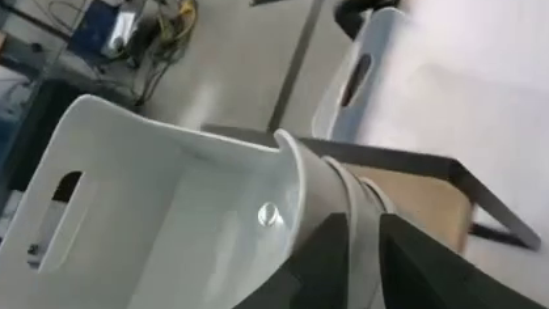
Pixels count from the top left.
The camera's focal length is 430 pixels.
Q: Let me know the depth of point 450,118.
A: Approx. 387 millimeters
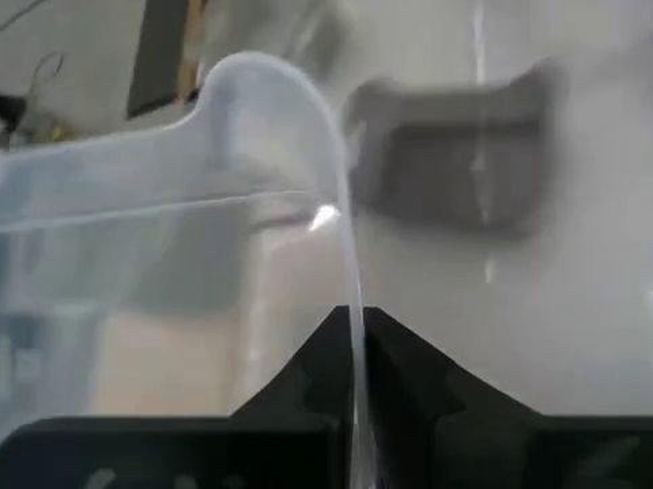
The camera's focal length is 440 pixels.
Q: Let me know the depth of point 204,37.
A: Approx. 675 millimeters
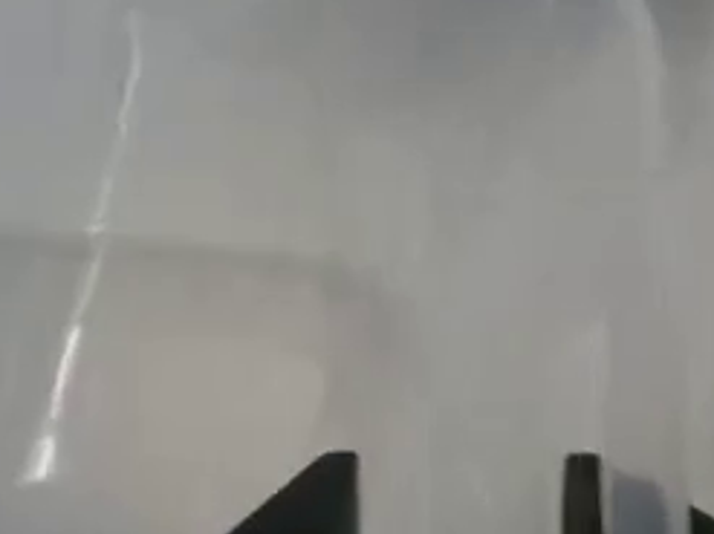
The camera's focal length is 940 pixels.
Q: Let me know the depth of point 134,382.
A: Approx. 156 millimeters
